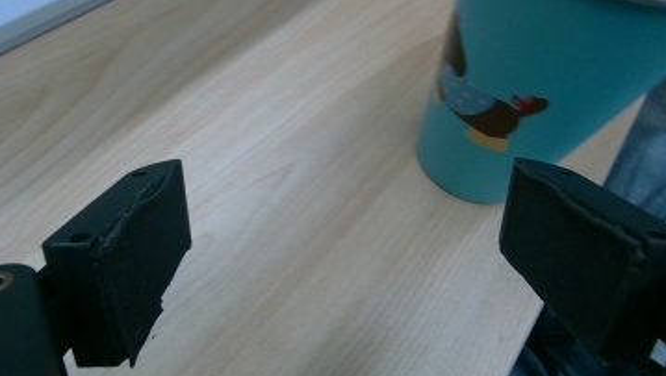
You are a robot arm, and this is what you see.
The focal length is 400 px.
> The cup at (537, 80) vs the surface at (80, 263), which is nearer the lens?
The surface at (80, 263).
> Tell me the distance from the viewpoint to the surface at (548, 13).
About 0.113 meters.
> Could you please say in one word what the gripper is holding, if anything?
Nothing
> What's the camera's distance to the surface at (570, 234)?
About 0.081 meters.
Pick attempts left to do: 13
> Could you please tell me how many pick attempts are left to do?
There are 13 pick attempts left to do.
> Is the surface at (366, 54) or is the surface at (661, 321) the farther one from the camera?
The surface at (366, 54).
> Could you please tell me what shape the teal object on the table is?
It is round and tapered, narrowing towards its base.
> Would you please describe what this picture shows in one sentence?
Two dark gripper fingers are open over a light wood-grain table, with a teal cup decorated with a brown design standing near the edge.
